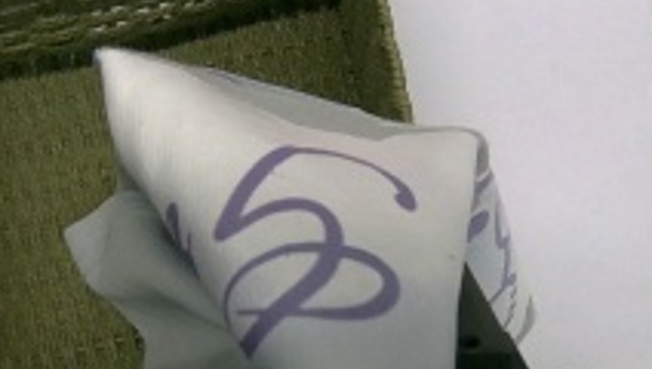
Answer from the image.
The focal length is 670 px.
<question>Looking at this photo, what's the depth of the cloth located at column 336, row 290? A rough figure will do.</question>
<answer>7 centimetres.</answer>
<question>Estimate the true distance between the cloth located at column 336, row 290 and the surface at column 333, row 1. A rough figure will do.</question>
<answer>37 centimetres.</answer>
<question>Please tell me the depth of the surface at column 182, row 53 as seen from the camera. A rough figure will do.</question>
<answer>42 centimetres.</answer>
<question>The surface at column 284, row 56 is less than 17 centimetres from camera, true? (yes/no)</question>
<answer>No.</answer>
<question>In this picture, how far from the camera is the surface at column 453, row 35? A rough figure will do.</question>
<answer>44 centimetres.</answer>
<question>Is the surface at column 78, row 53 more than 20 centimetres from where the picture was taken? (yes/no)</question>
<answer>Yes.</answer>
